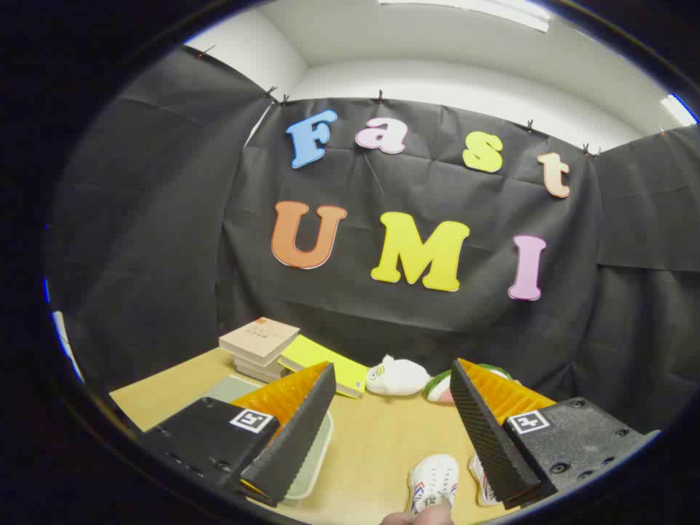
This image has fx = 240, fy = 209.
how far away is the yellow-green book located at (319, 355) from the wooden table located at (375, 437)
Roughly 0.326 metres
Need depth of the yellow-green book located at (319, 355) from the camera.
Roughly 0.646 metres
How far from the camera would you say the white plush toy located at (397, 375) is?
Roughly 0.572 metres
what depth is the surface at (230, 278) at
Roughly 0.987 metres
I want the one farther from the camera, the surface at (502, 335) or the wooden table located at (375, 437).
The surface at (502, 335)
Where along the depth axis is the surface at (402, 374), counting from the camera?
Roughly 0.576 metres
